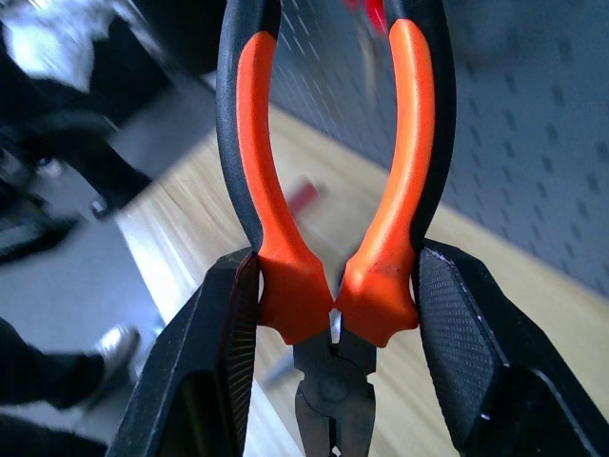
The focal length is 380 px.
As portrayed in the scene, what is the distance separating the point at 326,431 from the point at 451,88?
0.09 meters

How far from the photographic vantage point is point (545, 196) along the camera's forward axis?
0.24m

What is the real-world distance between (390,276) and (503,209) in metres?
0.24

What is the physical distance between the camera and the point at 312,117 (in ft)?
1.52

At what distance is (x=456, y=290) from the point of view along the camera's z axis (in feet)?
0.23

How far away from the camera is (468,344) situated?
6.7 centimetres

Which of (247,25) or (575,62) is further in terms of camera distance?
(575,62)

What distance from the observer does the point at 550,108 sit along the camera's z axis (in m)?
0.18

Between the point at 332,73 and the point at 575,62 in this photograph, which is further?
the point at 332,73

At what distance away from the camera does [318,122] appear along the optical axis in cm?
45.9

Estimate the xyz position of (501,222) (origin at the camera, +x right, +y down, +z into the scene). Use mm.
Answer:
(162, -3, 294)

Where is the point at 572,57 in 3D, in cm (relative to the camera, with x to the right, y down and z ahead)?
(11.6, -7.1, 15.7)

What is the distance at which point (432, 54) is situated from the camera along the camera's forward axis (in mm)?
82

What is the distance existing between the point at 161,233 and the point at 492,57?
1.396ft

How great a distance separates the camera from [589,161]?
0.624ft

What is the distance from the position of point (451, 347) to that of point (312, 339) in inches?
1.35

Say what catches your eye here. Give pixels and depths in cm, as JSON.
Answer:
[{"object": "pliers", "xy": [293, 269], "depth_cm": 8.8}]

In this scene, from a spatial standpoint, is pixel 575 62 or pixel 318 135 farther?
pixel 318 135
